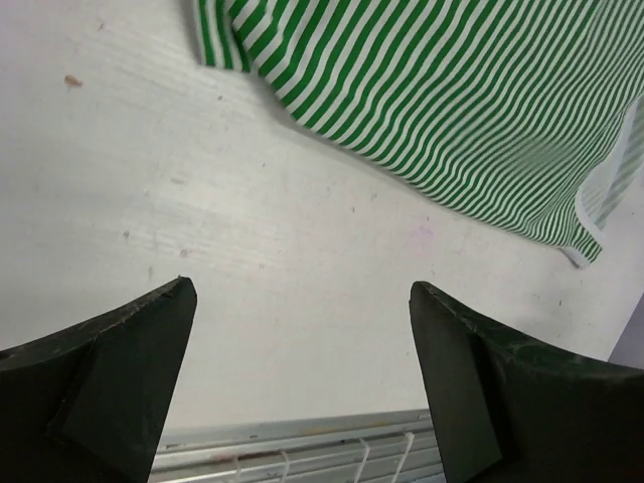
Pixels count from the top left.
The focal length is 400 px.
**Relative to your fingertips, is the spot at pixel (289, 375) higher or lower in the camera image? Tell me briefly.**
In the camera image, the spot at pixel (289, 375) appears lower than the fingertips.

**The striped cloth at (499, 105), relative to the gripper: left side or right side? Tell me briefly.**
From what I can see, right.

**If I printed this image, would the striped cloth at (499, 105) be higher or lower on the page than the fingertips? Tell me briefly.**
In the image, the striped cloth at (499, 105) appears higher than the fingertips.

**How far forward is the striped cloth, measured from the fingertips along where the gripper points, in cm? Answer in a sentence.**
It's 20.6cm.

